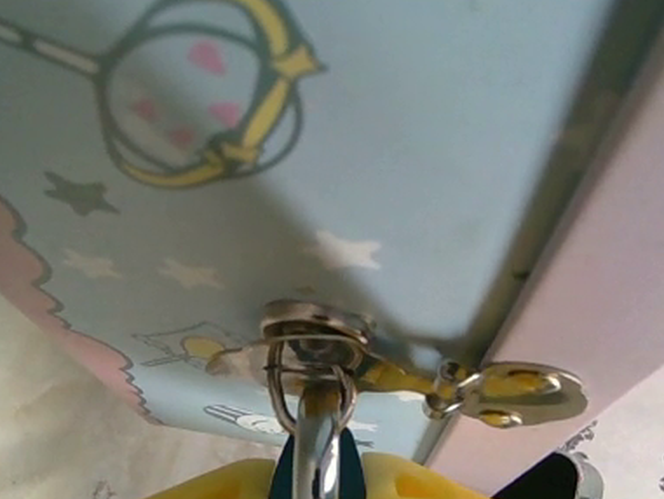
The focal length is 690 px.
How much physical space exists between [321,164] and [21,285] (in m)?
0.047

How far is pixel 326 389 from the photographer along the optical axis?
7.7 centimetres

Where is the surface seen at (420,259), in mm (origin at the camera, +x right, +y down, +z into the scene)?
(8, 1, 62)

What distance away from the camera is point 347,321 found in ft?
0.242

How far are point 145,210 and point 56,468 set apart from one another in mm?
106

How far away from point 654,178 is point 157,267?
0.048 m

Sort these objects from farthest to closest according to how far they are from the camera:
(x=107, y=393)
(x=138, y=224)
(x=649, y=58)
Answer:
(x=107, y=393), (x=138, y=224), (x=649, y=58)

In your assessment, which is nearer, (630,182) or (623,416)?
(630,182)

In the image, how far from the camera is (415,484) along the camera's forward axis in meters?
0.083

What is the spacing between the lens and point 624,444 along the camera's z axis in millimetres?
637

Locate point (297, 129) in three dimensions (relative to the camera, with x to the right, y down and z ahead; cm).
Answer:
(-0.3, -0.9, 5.2)

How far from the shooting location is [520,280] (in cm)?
6.2

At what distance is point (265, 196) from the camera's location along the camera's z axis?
59 mm

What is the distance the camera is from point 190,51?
47mm

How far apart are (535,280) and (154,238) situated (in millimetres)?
36

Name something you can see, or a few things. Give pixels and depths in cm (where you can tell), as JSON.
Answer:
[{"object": "pastel-blue tin", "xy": [372, 30]}, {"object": "small metal tag", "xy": [514, 389], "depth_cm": 7.8}]

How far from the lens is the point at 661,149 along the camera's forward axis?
1.80 inches
